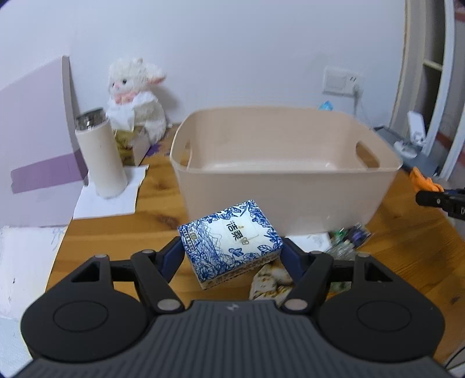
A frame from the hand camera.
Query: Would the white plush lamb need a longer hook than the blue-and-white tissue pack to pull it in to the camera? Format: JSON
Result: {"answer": "yes"}
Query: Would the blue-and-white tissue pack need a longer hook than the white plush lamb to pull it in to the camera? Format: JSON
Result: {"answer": "no"}
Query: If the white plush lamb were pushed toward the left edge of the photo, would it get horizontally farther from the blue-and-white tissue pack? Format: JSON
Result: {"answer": "yes"}
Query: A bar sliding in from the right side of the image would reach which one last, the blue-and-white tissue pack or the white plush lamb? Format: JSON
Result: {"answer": "the white plush lamb"}
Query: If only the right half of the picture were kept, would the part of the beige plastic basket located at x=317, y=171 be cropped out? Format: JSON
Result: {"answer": "no"}
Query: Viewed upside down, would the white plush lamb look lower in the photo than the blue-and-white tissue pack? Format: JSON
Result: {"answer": "yes"}
